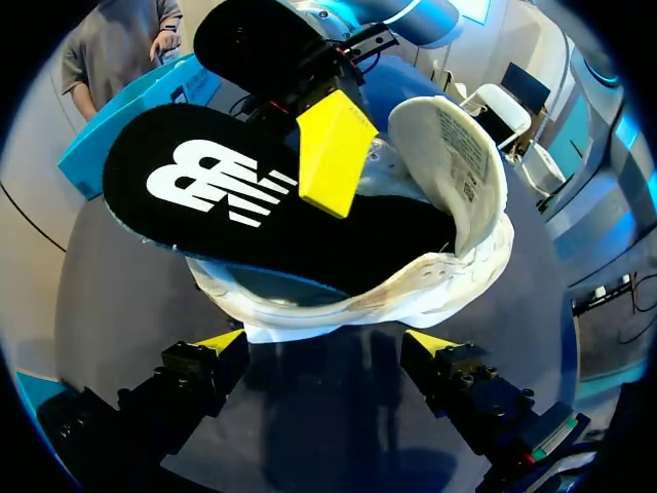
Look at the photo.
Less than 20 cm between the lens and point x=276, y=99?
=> Yep.
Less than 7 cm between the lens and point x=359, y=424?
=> Nope.
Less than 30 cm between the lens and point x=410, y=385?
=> Yep.
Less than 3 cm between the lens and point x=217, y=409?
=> Nope.
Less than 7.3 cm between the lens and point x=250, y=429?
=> Nope.
